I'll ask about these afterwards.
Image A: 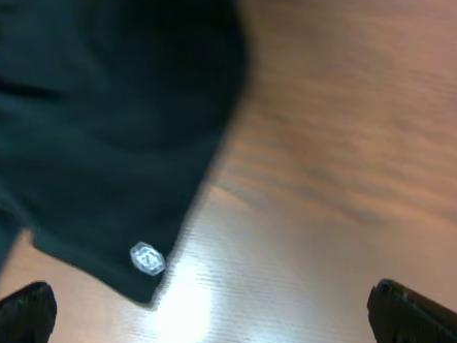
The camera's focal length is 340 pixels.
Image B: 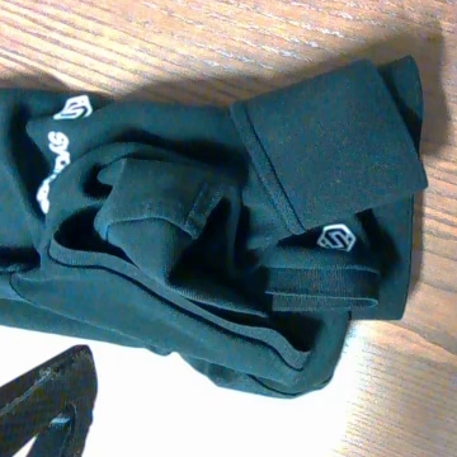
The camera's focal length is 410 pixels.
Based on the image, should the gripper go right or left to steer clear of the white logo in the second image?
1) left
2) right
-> 1
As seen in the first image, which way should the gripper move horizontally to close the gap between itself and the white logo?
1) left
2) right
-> 1
